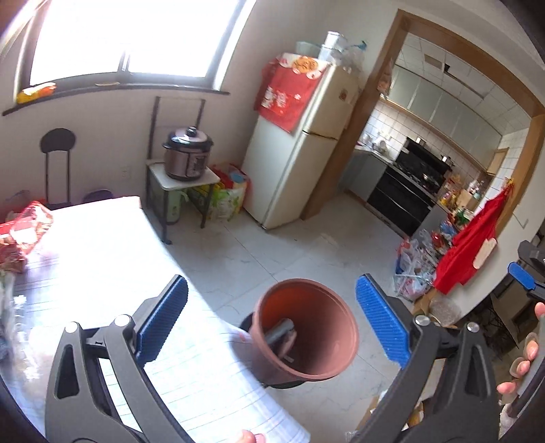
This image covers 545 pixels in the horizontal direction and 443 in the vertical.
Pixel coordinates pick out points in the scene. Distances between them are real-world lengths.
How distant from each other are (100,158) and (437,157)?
155.81 inches

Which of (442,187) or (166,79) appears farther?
(442,187)

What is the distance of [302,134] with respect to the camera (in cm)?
127.0

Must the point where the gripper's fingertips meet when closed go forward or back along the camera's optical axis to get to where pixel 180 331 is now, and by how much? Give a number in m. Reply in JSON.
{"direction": "forward", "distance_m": 0.122}

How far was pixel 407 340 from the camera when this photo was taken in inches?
2.22

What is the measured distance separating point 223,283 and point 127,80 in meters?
1.400

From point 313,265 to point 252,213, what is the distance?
65.7 cm

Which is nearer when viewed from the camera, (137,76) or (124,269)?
(124,269)

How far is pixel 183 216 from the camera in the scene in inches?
59.22

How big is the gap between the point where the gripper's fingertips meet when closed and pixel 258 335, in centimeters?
28.2

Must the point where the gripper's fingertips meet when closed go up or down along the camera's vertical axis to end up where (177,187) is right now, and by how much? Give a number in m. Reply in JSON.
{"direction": "up", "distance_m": 0.205}

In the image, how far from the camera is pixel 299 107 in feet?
4.007

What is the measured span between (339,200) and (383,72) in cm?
181.3

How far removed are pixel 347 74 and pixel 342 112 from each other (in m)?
0.314

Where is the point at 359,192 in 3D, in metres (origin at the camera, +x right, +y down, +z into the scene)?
(1.332, -0.403, 3.012)

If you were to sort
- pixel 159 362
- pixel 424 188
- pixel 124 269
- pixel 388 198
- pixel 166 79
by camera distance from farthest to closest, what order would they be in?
pixel 388 198, pixel 424 188, pixel 166 79, pixel 124 269, pixel 159 362

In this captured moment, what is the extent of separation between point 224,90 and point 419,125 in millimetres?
2990

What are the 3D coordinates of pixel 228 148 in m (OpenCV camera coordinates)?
(-0.374, -0.581, 1.652)

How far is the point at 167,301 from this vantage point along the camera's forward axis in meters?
0.082

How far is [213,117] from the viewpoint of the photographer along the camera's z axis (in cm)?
135.6

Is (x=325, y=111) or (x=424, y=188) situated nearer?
(x=325, y=111)

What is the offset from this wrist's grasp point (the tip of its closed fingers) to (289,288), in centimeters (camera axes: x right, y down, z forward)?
(4.0, 13.2, 35.5)

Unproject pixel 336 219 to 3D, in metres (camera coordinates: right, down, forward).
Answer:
(0.718, 0.011, 2.322)

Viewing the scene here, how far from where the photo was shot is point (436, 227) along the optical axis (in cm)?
223.0

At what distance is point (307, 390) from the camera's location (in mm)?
800

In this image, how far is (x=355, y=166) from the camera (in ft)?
8.985

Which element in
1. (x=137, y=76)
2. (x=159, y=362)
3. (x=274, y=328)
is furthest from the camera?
(x=137, y=76)
